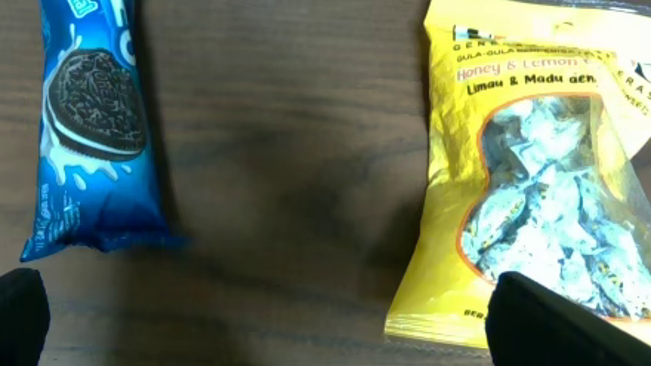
<question>If you had to nudge the blue Oreo pack at (98, 184) out of the gripper's reach, which direction, right or left, in the camera frame would you nudge it?</question>
<answer>left</answer>
<question>Splitting the photo into two halves along a vertical line through the gripper, is the blue Oreo pack at (98, 184) found in the left or right part?</question>
<answer>left</answer>
